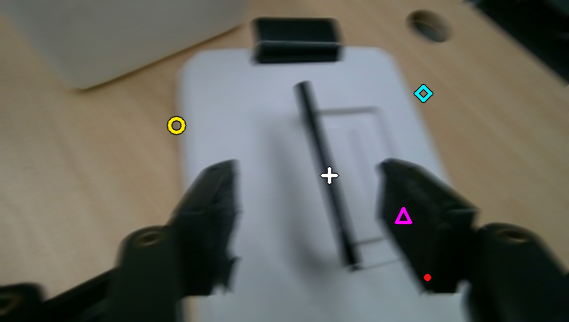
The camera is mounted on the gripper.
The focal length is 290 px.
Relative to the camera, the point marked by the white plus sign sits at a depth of 7in.
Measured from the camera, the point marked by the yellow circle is 9in away.
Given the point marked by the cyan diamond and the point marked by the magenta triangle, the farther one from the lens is the point marked by the cyan diamond.
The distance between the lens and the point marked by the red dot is 3in.
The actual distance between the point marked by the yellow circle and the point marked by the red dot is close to 8in.
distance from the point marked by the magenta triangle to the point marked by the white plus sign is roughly 4in
